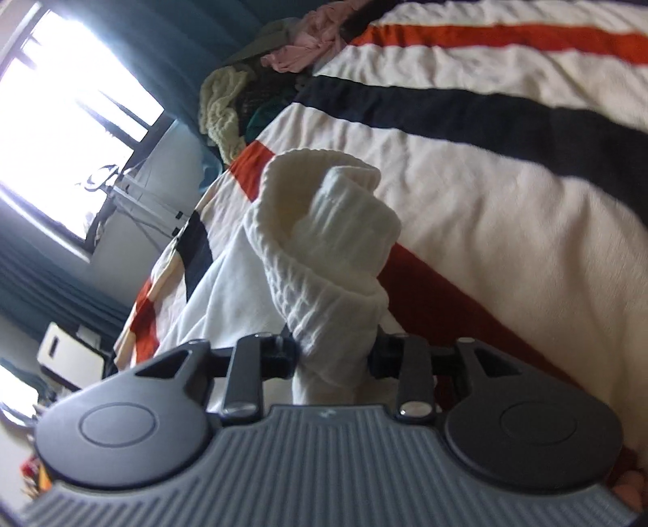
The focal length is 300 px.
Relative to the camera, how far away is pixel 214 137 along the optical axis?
1.26m

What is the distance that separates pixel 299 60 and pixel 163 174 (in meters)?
1.03

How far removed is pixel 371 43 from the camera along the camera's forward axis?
1.735 feet

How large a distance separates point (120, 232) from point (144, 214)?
266 millimetres

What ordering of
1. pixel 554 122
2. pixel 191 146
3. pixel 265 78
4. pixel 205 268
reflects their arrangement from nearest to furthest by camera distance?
pixel 554 122
pixel 205 268
pixel 265 78
pixel 191 146

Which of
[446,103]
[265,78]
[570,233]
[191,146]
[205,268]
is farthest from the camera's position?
[191,146]

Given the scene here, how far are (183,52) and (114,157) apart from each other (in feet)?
2.65

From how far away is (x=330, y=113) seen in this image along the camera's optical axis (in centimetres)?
48.7

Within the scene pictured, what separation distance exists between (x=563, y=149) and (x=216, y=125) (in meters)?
1.41

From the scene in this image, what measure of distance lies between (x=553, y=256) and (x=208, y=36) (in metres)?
1.89

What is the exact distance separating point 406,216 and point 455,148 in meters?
0.09

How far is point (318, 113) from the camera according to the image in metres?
0.51

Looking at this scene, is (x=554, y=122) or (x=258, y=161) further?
(x=258, y=161)

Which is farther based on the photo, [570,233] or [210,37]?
[210,37]

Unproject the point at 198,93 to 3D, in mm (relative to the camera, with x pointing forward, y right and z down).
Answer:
(1384, -742, -902)

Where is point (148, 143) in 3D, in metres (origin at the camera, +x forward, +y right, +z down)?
(1.533, -1.142, -0.702)

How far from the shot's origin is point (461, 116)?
268 mm

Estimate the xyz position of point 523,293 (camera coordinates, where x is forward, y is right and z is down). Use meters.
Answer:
(0.149, 0.112, 0.022)

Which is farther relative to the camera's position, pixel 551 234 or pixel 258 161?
pixel 258 161

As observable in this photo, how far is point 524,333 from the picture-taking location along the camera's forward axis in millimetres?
137

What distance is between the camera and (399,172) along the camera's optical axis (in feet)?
0.95

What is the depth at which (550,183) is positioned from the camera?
0.17 m

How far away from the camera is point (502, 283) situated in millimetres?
162
